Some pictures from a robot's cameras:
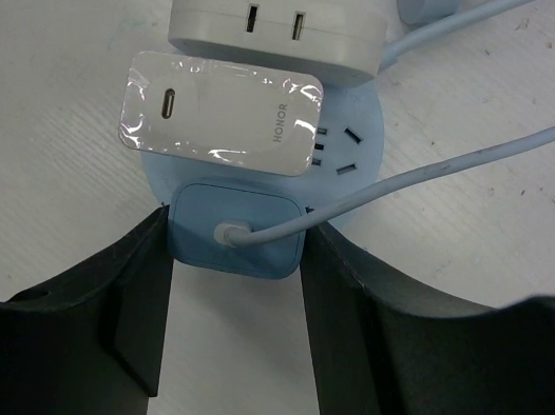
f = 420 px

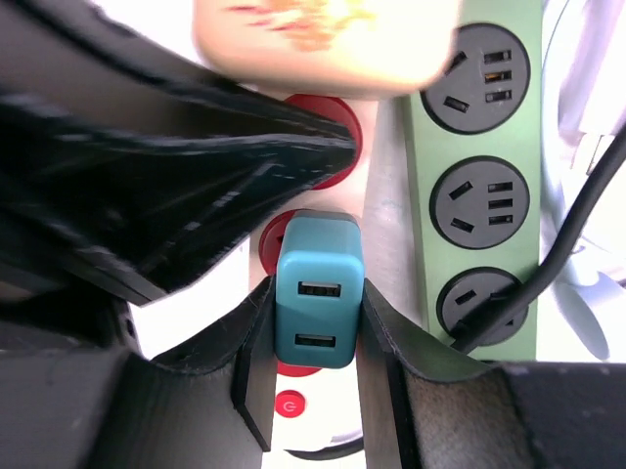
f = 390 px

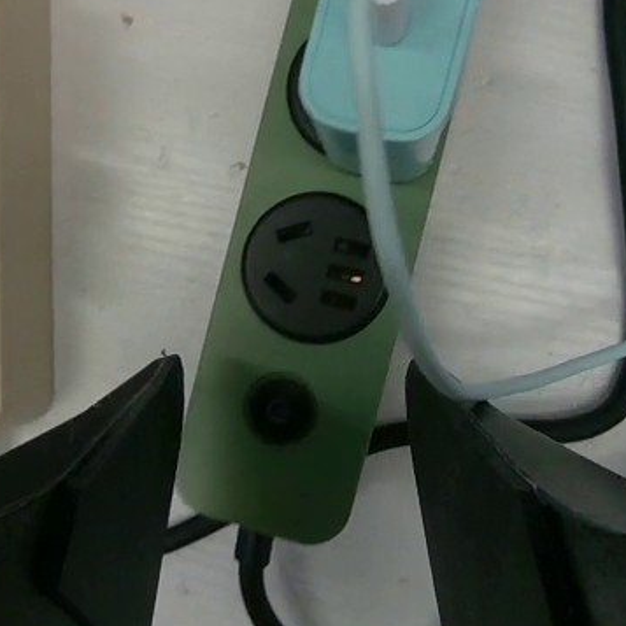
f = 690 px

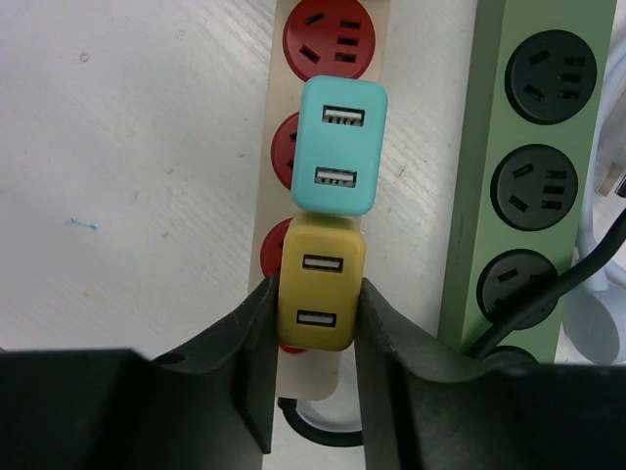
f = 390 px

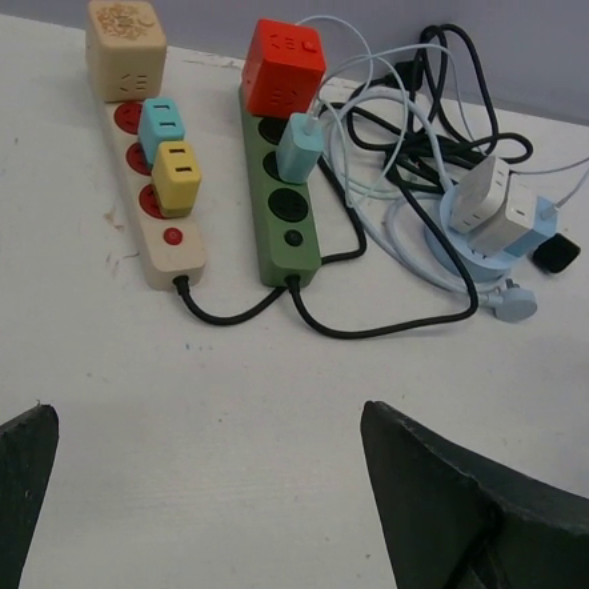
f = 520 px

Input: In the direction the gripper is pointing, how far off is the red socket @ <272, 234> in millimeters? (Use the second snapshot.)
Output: 21
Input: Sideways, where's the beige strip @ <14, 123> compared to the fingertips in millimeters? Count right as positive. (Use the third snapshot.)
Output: -77
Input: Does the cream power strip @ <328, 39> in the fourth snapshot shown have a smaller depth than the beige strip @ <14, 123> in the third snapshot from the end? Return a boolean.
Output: true
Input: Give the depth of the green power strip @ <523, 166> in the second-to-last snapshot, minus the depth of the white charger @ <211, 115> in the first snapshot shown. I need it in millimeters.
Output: 47
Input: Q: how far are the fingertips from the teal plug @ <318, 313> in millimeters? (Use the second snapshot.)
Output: 29
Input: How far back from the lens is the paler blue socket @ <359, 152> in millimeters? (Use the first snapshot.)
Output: 178
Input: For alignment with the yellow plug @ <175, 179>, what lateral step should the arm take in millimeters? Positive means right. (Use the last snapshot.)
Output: -37
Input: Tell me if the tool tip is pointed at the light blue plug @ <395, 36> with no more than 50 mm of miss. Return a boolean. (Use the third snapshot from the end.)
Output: false
